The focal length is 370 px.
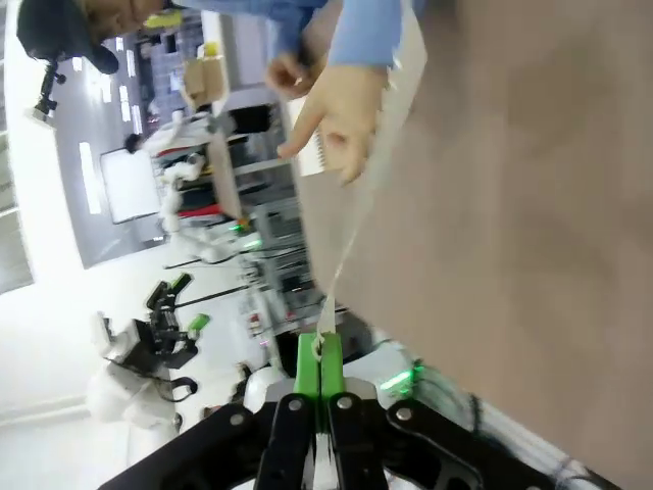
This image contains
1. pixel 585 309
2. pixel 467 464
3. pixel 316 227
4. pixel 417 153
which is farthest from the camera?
pixel 316 227

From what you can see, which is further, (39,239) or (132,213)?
(132,213)

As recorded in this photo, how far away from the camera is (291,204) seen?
257.2 centimetres

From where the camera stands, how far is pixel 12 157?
2.995 m

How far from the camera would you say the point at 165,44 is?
4637 mm

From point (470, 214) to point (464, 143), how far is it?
7.8 centimetres

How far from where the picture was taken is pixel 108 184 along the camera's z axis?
13.241ft

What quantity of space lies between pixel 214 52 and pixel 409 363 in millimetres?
1813

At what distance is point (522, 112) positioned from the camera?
276 millimetres

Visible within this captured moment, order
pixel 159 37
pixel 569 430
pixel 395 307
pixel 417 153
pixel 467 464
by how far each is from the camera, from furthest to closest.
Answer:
pixel 159 37, pixel 395 307, pixel 417 153, pixel 569 430, pixel 467 464

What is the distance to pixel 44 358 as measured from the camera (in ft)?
10.391

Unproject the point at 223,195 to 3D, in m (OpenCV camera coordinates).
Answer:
(-0.758, -0.421, 2.650)

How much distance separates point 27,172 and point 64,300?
1.516m

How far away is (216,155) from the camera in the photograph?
260.4 cm

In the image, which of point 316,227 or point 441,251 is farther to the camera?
point 316,227

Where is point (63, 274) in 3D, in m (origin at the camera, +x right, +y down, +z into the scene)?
(-2.891, 0.236, 3.361)

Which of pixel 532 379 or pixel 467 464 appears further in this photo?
pixel 532 379

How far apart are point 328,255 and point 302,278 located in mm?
1699

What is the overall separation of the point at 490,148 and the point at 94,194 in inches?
191.23

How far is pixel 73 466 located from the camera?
2513 millimetres

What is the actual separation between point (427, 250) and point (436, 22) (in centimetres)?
28.4

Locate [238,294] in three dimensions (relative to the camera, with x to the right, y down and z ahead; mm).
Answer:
(-773, 367, 3176)

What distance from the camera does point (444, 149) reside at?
391 mm
